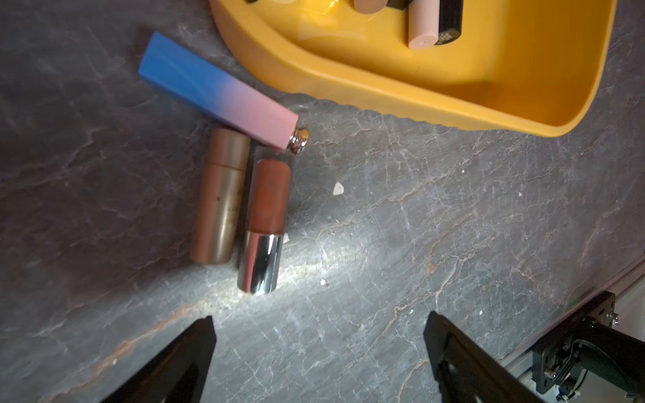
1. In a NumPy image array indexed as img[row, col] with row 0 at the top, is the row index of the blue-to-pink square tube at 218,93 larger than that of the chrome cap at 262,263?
no
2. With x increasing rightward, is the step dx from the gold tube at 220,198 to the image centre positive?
yes
